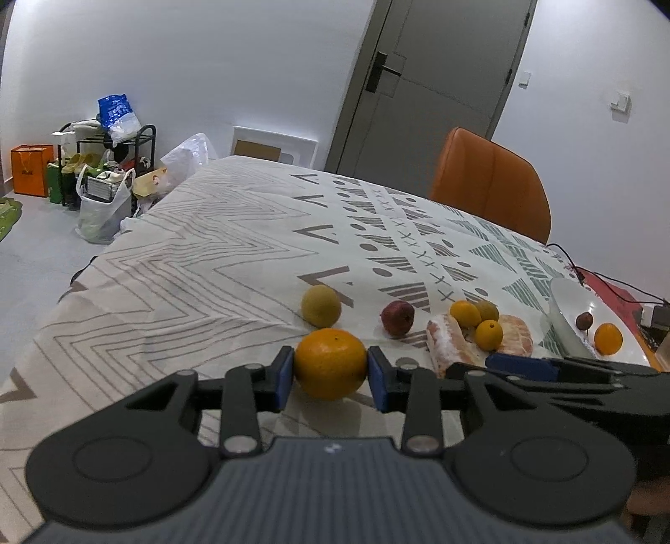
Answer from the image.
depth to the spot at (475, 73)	1324 millimeters
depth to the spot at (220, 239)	252 millimeters
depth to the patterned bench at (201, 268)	216 millimeters
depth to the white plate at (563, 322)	246 millimeters
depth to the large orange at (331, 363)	132 millimeters
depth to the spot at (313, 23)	1163 millimeters
